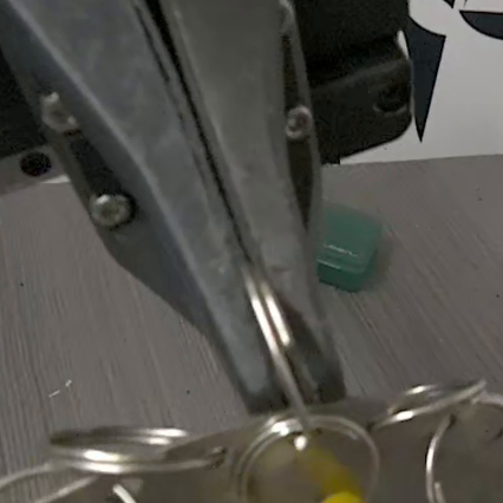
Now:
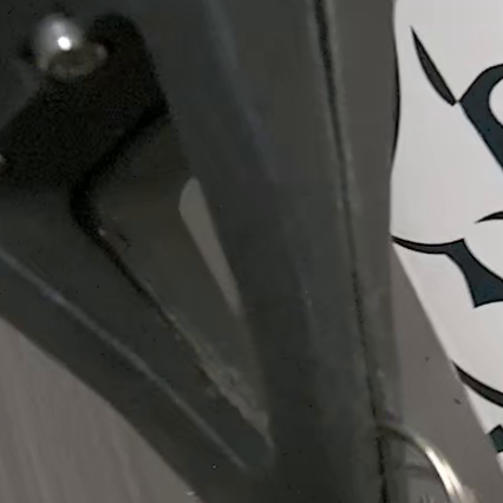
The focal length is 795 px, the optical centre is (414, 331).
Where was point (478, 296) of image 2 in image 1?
out of view
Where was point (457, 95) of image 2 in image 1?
out of view
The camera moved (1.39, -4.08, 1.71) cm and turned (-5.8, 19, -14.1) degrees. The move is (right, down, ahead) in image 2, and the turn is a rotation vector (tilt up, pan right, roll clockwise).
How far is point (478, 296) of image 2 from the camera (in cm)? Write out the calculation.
In image 1: out of view, so can't triangulate
Estimated depth: about 74.6 cm
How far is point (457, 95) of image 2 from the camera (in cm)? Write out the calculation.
In image 1: out of view, so can't triangulate
Estimated depth: about 76.7 cm
